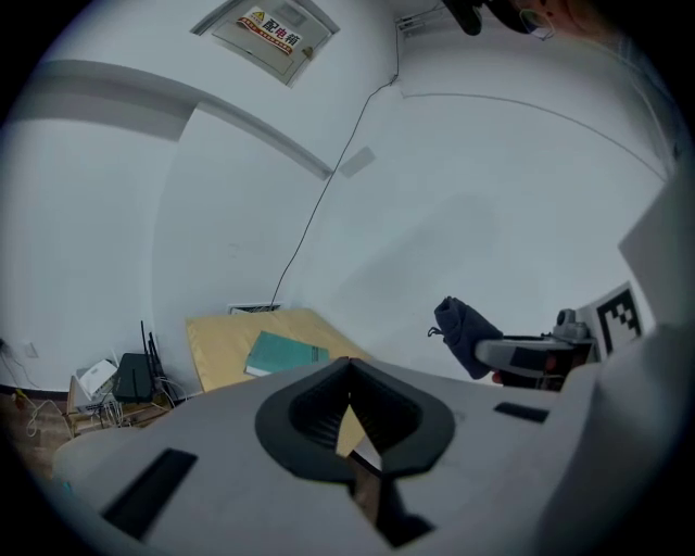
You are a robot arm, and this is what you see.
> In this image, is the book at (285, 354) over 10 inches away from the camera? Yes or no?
yes
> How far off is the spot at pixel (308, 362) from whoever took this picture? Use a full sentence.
The spot at pixel (308, 362) appears at a camera distance of 0.482 meters.
